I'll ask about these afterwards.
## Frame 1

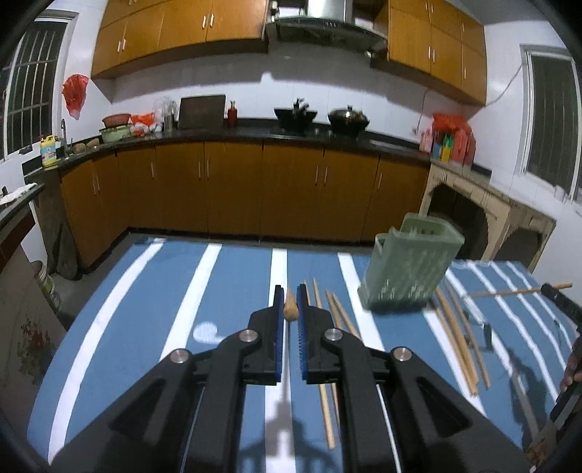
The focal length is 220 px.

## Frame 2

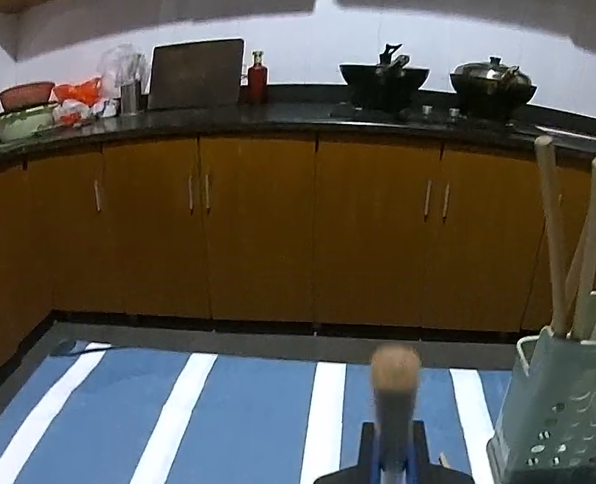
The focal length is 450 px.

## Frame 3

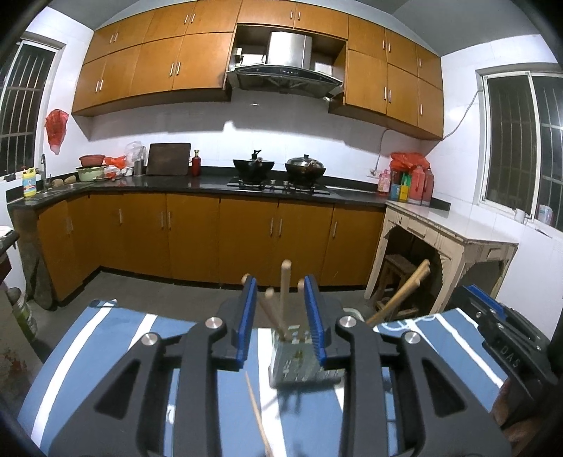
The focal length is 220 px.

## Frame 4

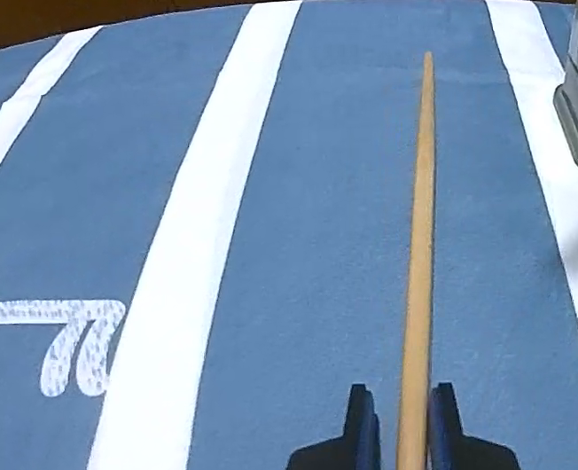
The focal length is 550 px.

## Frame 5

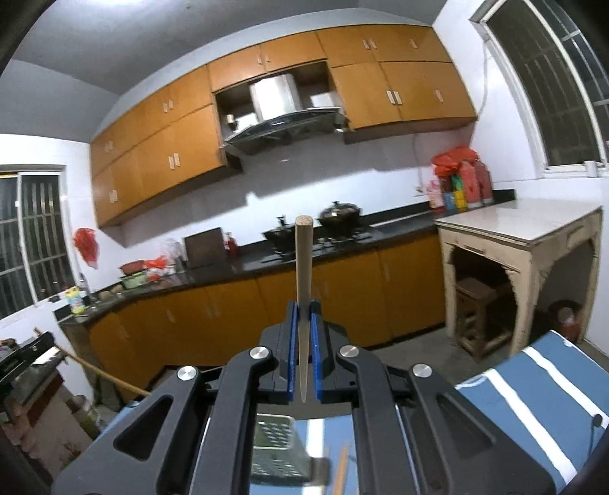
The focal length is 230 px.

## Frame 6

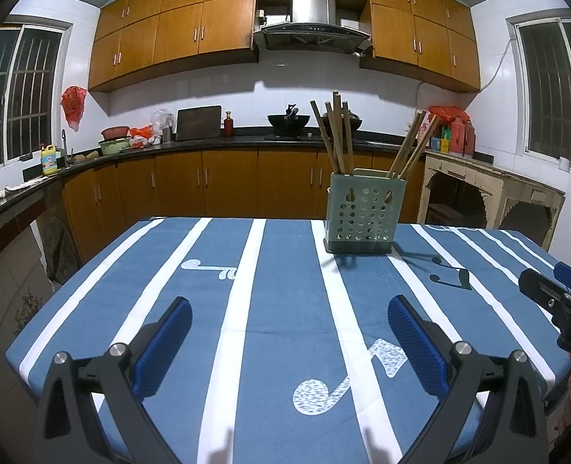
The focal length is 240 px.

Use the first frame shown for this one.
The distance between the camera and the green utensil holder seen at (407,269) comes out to 0.28 m.
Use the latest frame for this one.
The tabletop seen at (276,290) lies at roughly 0.32 m from the camera.
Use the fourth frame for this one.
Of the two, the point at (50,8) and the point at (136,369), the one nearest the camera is the point at (136,369).
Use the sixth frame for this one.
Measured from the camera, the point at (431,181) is 1.38 m away.
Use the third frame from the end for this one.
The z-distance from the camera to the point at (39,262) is 0.18 m.
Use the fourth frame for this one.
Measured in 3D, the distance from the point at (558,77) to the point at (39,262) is 0.23 m.
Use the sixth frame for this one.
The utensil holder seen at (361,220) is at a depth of 0.40 m.
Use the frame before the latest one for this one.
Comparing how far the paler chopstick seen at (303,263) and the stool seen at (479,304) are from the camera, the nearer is the paler chopstick.
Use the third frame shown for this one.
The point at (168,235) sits 1.37 m from the camera.
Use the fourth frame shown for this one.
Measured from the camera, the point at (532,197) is 0.17 m away.
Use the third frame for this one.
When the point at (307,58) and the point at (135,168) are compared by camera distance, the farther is the point at (135,168).
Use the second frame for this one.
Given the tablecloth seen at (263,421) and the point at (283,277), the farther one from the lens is the point at (283,277).
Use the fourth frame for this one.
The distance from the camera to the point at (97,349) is 0.15 m.
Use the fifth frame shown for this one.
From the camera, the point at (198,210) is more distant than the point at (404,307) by 0.58 m.
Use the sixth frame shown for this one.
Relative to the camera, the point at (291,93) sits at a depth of 1.79 m.
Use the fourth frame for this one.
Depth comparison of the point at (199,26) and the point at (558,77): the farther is the point at (199,26).
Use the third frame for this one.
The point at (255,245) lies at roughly 1.47 m from the camera.
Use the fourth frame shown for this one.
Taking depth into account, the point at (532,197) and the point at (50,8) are 1.58 m apart.
